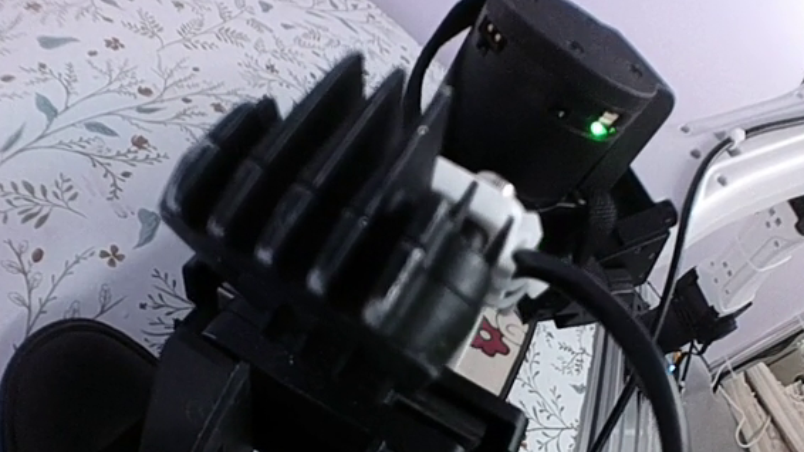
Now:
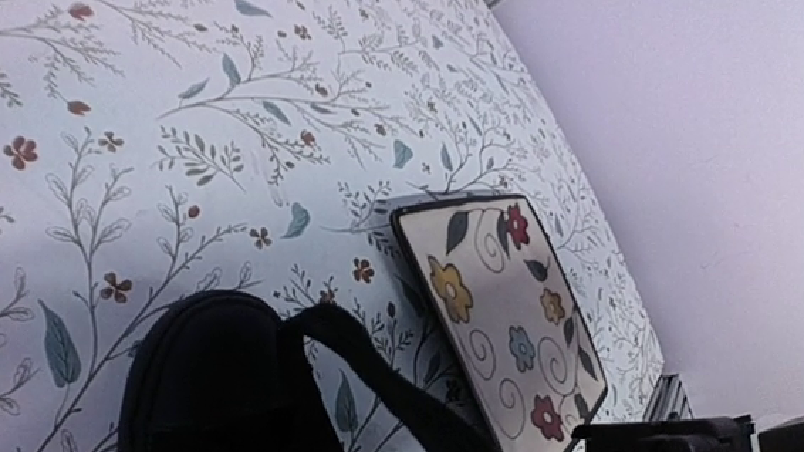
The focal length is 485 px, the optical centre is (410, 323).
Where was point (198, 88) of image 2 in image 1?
[16, 136]
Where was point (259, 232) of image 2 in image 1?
[109, 251]
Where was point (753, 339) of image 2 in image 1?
hidden
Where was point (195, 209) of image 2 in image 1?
[38, 252]
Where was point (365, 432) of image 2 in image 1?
hidden
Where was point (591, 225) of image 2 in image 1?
hidden
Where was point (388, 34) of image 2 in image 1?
[209, 15]
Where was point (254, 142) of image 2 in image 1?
[84, 166]
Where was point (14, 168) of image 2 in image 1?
out of view
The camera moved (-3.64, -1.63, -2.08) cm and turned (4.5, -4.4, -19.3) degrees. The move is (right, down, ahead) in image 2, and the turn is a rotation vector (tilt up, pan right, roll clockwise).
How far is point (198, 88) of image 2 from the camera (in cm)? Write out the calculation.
Match in image 1: (16, 136)
Lens distortion: too large to triangulate
Depth by eye ≈ 23.5 cm
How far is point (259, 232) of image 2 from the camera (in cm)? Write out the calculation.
Match in image 1: (109, 251)
Lens distortion: too large to triangulate
Depth by eye ≈ 24.0 cm
